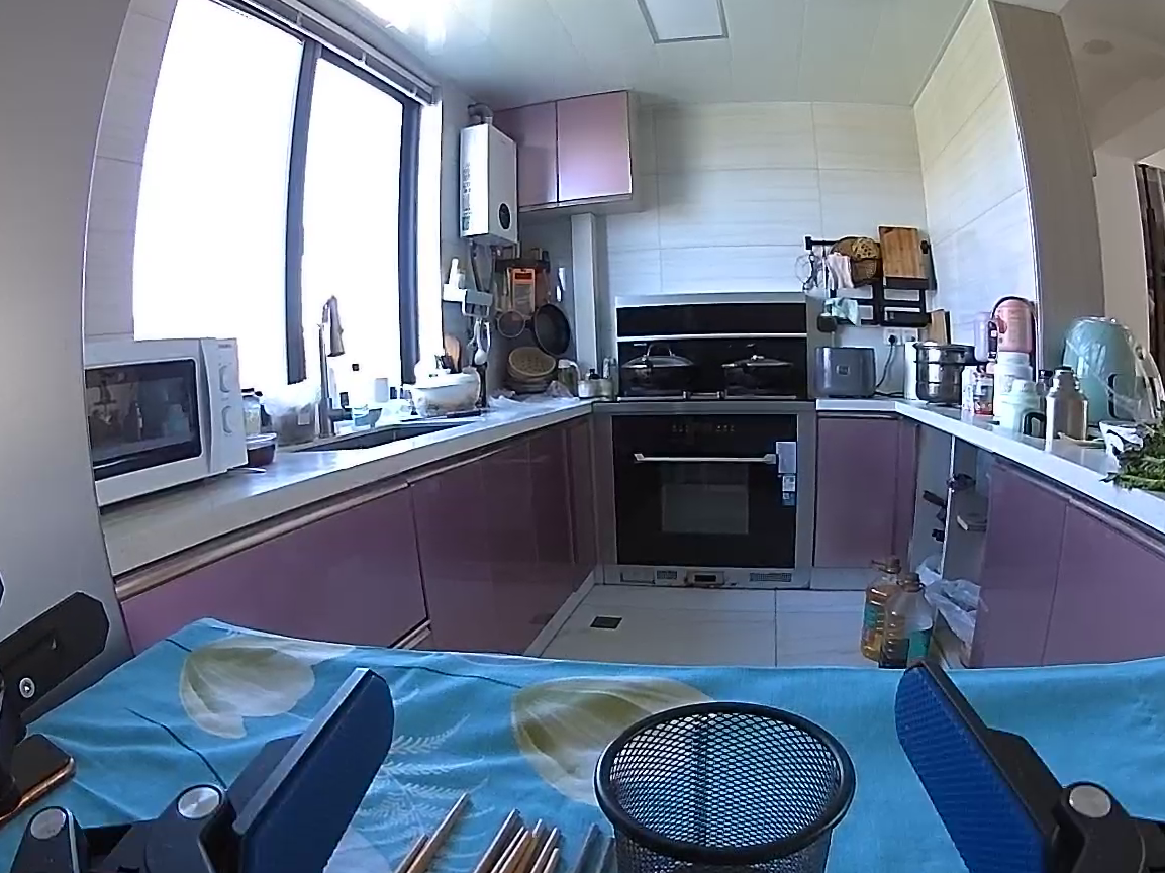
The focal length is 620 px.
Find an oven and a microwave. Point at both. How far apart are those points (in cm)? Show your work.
Oven: at (712, 492), depth ≈ 250.4 cm
Microwave: at (162, 401), depth ≈ 76.5 cm
Gap in the image plane ≈ 106.2 cm
Depth gap = 250.4 - 76.5 = 173.9 cm
Straight-line distance = sqrt(gap in the image plane^2 + depth gap^2) = sqrt(106.2^2 + 173.9^2) = 203.8 cm
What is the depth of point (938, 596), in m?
1.616
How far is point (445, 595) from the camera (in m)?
1.363
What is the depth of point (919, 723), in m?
0.099
